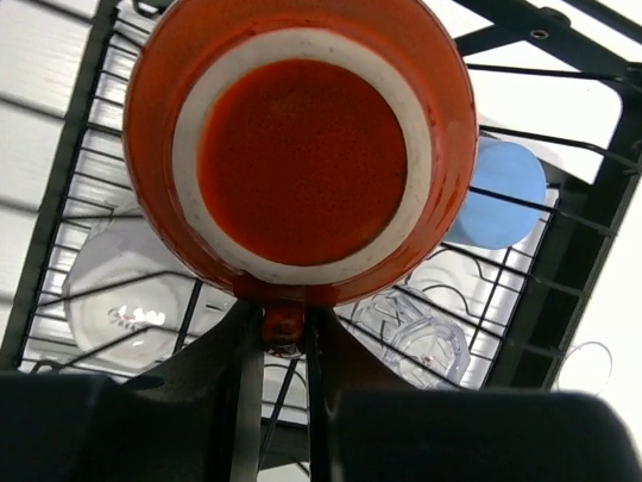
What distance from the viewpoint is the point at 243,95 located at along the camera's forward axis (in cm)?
8.9

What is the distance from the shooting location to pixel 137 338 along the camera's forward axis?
0.236 metres

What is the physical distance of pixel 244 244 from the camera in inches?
3.84

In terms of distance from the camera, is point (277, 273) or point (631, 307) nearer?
point (277, 273)

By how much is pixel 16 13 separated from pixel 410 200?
0.333 metres

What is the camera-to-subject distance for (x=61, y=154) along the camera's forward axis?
1.012 feet

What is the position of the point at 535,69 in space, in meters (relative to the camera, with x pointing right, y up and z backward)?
(0.190, 0.152, -0.415)

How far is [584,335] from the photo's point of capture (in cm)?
52.0

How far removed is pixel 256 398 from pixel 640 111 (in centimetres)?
16.7

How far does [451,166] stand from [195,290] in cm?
18.7

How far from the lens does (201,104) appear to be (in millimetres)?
89

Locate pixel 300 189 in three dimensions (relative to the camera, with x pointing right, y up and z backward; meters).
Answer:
(-0.004, 0.010, -0.094)

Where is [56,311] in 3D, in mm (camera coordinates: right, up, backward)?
(-197, -52, -338)

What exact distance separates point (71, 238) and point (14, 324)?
70mm

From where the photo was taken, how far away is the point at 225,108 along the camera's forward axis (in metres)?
0.090

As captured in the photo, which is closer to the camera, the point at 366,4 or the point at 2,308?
the point at 366,4

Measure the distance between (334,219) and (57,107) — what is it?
30.4 cm

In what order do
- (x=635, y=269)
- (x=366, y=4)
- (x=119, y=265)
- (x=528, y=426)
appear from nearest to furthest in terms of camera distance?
(x=528, y=426) → (x=366, y=4) → (x=119, y=265) → (x=635, y=269)

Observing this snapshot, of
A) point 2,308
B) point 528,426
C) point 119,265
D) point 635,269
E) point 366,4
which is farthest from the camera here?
point 635,269

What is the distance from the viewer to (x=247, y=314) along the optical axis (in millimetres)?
113

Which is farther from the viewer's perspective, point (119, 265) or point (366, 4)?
point (119, 265)

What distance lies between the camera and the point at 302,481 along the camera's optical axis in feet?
1.481

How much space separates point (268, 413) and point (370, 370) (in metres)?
0.349
